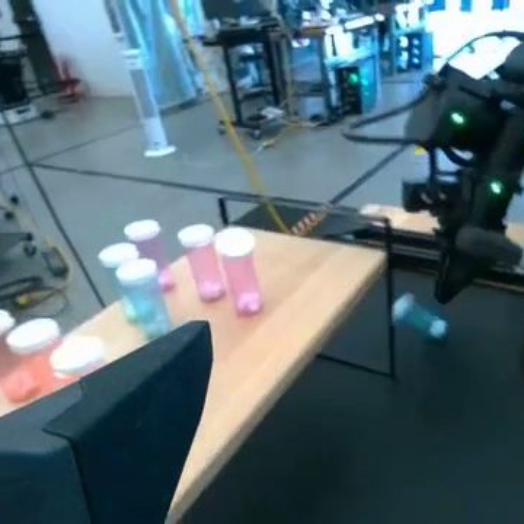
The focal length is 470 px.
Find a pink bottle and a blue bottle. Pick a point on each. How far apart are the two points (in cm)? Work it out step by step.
Pink bottle: at (197, 235), depth ≈ 37.8 cm
Blue bottle: at (136, 274), depth ≈ 33.5 cm
Offset in the image plane ≈ 4.5 cm
Depth offset = 37.8 - 33.5 = 4.3 cm
Distance = √(offset in the image plane² + depth offset²) = √(4.5² + 4.3²) = 6.2 cm
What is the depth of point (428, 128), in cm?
42.2
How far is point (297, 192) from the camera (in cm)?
321.8
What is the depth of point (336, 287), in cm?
39.9
